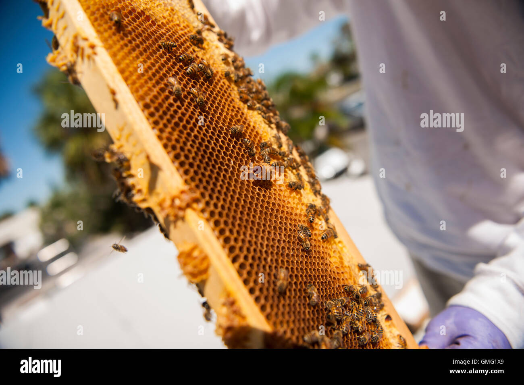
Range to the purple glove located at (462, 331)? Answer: Around 37.7 centimeters.
